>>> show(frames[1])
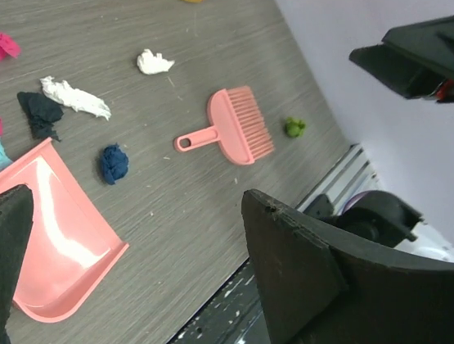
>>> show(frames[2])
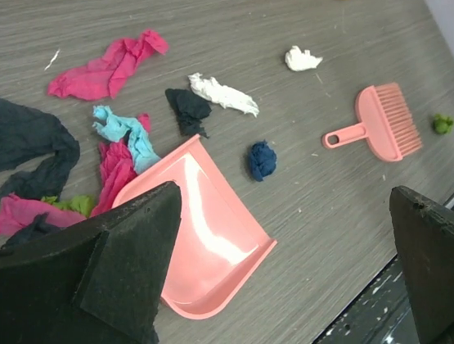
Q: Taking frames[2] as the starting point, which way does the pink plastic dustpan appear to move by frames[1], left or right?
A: Left.
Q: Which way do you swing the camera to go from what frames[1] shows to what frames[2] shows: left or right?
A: Left.
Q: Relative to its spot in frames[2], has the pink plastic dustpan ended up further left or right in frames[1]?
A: Left.
